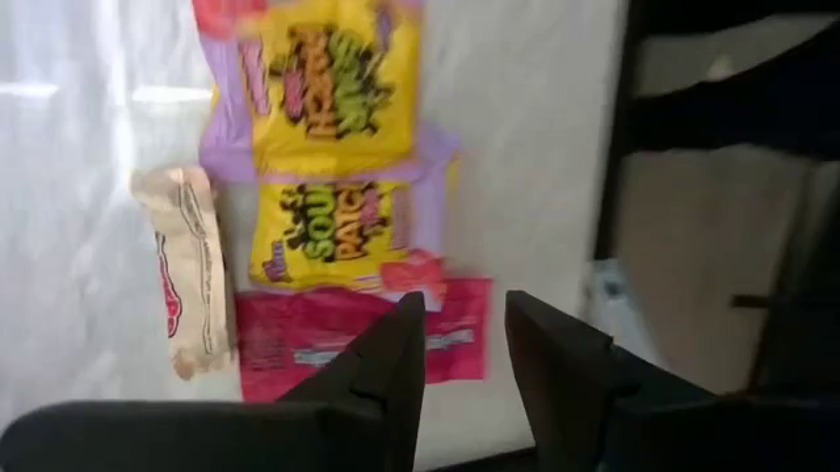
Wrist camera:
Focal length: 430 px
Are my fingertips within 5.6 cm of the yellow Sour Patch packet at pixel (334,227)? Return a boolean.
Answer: false
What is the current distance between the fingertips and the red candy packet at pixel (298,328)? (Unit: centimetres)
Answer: 8.7 cm, roughly.
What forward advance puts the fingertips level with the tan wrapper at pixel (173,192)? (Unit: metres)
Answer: 0.042 m in the pointing direction.
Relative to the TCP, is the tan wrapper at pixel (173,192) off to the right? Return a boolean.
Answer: false
